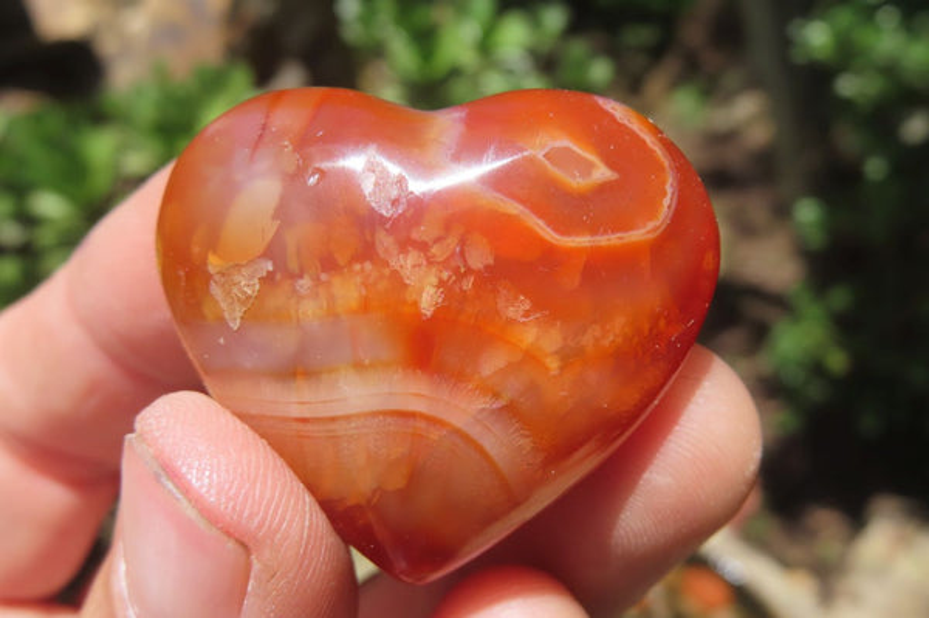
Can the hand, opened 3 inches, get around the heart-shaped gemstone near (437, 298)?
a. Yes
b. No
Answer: a
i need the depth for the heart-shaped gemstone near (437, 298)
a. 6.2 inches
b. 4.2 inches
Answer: b
